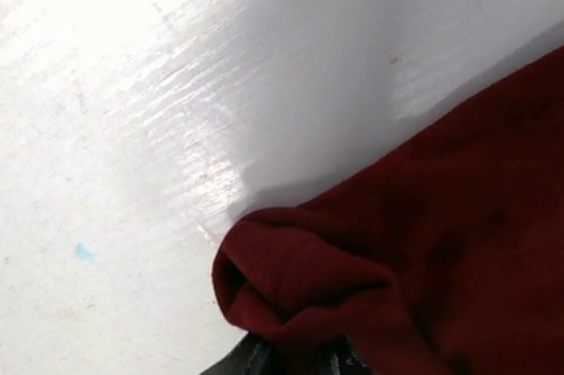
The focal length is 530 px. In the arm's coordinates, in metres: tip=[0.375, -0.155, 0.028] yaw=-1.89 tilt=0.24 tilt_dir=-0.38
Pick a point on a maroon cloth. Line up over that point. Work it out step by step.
Maroon cloth: pixel (535, 268)
Spot straight below the gripper: (302, 288)
Offset right in the image ≈ 0.071 m
Offset up in the image ≈ 0.010 m
Image right, in the arm's axes = (cos(yaw), sin(yaw)) = (cos(-1.89), sin(-1.89)) = (-0.314, -0.949)
Image up, in the arm's axes = (-sin(yaw), cos(yaw)) = (0.949, -0.314)
Move = offset right × image right + offset up × image up = 0.071 × (-0.314, -0.949) + 0.010 × (0.949, -0.314) = (-0.013, -0.071) m
Goal = tip + move = (0.375, -0.155) + (-0.013, -0.071) = (0.362, -0.226) m
Length of the move = √((-0.013)² + (-0.071)²) = 0.072 m
Already lined up (within 0.02 m)? 0.072 ≥ 0.02, so no
